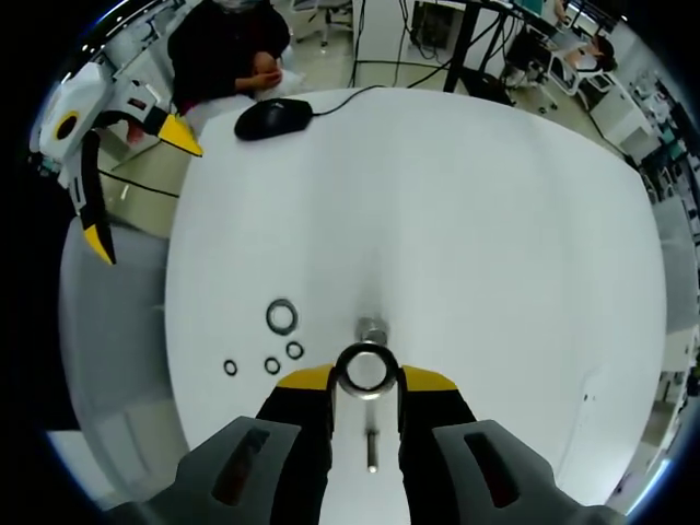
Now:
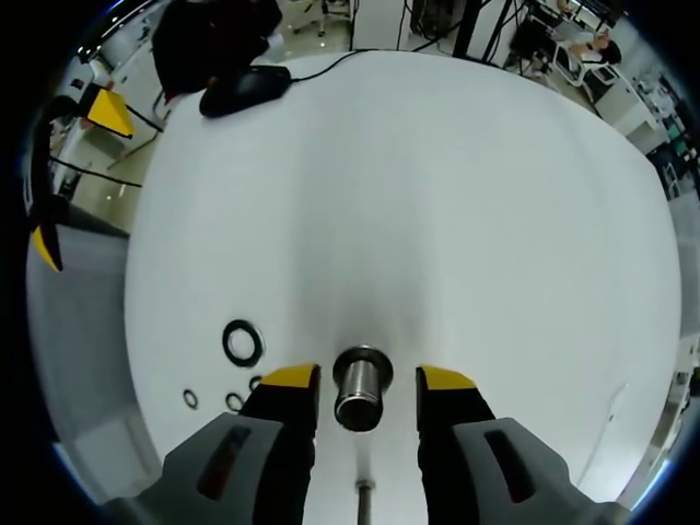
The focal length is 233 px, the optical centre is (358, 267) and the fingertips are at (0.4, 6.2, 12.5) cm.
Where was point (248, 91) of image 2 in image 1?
[276, 123]
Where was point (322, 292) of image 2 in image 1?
[339, 285]
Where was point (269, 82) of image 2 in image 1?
[293, 115]
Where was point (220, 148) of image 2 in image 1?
[254, 170]
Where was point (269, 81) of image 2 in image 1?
[293, 114]
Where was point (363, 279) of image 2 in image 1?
[371, 277]
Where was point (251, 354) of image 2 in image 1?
[289, 325]
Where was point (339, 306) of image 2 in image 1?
[353, 295]
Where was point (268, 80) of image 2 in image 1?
[292, 113]
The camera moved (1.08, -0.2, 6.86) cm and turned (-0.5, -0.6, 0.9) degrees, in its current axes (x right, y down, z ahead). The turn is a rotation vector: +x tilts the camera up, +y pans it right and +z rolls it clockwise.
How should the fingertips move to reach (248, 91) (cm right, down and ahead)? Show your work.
Match in image 1: (276, 123)
Lens distortion: too large to triangulate
Depth by eye ≈ 15.8 cm
Right of the camera ≈ -10.7 cm
Down from the camera ≈ -17.2 cm
From the fingertips = (right, down, depth) − fingertips = (-10.7, -17.2, 15.8) − (0.4, 6.2, 12.5) = (-11.1, -23.4, 3.3) cm
Between the fingers? no
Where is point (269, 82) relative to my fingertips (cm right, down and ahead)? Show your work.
Match in image 1: (293, 115)
Lens distortion: too large to triangulate
Depth by eye ≈ 15.9 cm
Right of the camera ≈ -8.6 cm
Down from the camera ≈ -17.9 cm
From the fingertips = (right, down, depth) − fingertips = (-8.6, -17.9, 15.9) − (0.4, 6.2, 12.5) = (-9.0, -24.1, 3.4) cm
Between the fingers? no
